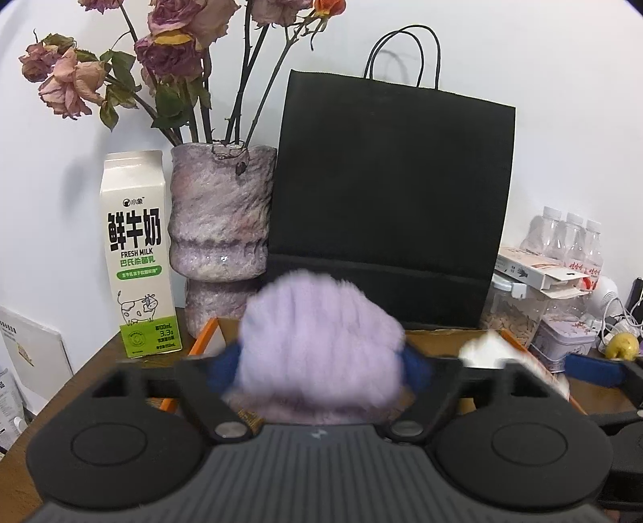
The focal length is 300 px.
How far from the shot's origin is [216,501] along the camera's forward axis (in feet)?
0.12

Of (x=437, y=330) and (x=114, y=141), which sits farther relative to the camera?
(x=114, y=141)

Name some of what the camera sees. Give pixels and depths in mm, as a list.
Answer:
- bench (91, 370): 257 mm
- black paper bag (390, 201): 293 mm
- vase (218, 213): 287 mm
- open cardboard box (443, 336): 300 mm

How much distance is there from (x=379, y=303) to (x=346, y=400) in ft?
0.73

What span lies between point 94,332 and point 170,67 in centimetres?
56.4

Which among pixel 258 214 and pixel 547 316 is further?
pixel 547 316

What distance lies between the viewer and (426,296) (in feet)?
1.04

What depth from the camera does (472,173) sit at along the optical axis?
27.2 centimetres

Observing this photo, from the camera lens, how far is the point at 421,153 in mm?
276

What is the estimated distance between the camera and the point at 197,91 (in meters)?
0.24

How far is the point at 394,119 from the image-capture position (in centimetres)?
27.0

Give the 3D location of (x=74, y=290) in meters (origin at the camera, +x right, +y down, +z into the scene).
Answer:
(-0.513, 0.046, 0.469)

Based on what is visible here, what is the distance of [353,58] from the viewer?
13.27 inches

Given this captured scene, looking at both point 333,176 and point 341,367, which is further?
point 333,176

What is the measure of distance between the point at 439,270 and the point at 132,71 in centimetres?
44.6

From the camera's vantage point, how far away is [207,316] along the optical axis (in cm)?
33.5

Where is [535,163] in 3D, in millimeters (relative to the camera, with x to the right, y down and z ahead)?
(341, -165, 364)

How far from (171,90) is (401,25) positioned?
0.32m
